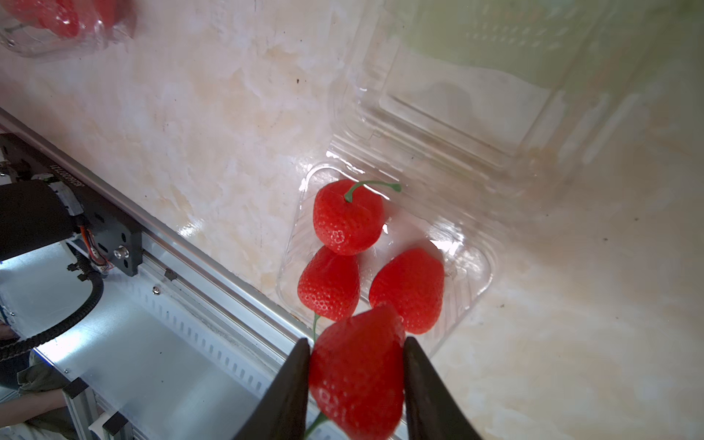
The red strawberry at pixel column 358, row 376 lies at roughly 7.7 centimetres from the camera.
